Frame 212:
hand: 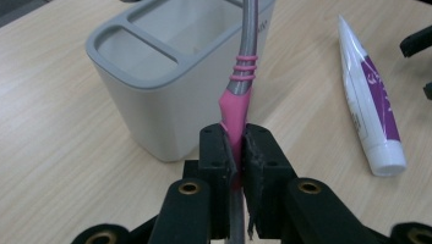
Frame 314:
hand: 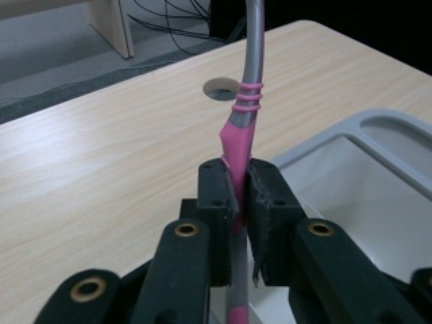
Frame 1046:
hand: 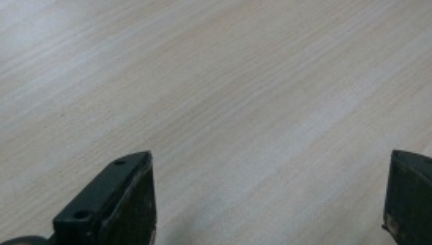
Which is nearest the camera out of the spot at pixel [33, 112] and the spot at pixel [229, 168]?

The spot at pixel [229, 168].

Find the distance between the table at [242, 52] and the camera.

15.5 cm.

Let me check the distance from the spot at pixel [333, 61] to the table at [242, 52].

4.1 cm.

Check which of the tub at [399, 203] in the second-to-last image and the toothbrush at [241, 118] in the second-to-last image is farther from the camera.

The tub.

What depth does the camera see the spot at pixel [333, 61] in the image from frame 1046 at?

14.8 cm.

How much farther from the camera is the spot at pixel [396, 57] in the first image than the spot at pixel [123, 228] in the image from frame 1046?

26.2 cm.

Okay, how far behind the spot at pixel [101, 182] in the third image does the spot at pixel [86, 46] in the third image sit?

8.6 cm.

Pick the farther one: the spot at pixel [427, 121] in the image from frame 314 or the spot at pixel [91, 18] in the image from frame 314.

The spot at pixel [91, 18] in the image from frame 314.

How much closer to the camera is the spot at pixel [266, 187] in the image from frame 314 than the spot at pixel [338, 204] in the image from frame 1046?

2.7 cm.

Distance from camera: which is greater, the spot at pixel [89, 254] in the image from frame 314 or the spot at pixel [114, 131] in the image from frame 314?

The spot at pixel [114, 131] in the image from frame 314.

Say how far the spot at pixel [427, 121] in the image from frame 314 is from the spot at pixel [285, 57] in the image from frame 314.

19.6 cm.

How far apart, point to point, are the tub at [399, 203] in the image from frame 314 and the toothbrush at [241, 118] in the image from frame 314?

11.1 cm.

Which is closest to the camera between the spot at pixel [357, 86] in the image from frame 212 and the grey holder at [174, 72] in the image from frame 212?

The grey holder at [174, 72] in the image from frame 212.

